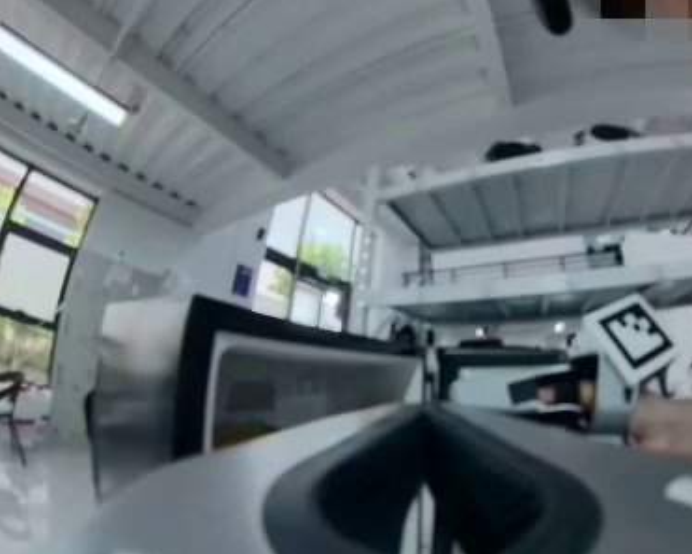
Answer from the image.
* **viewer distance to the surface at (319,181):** 2424 millimetres
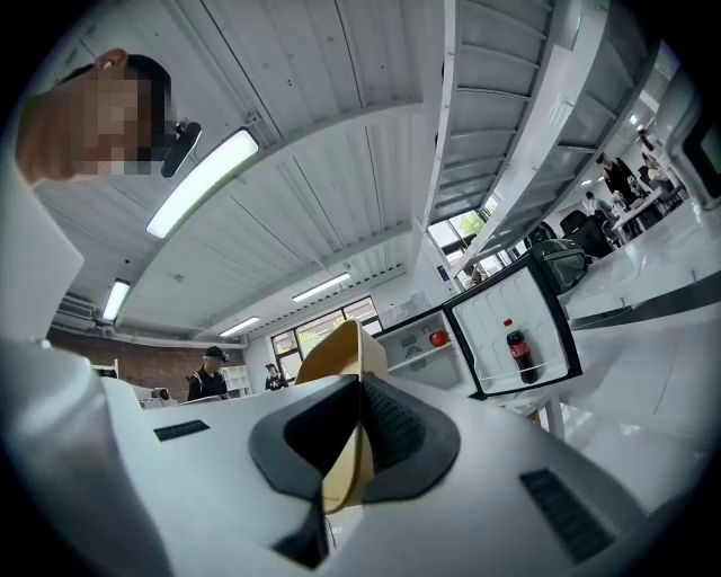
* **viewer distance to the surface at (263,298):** 2972 millimetres
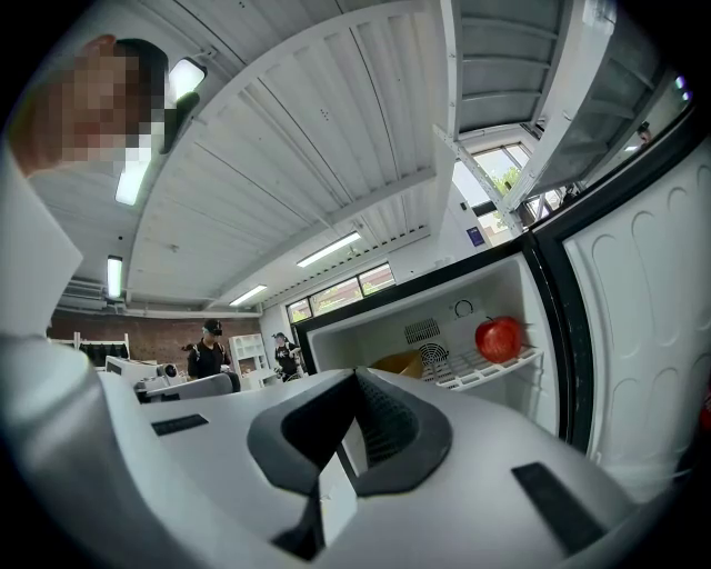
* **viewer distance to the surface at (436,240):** 3528 millimetres
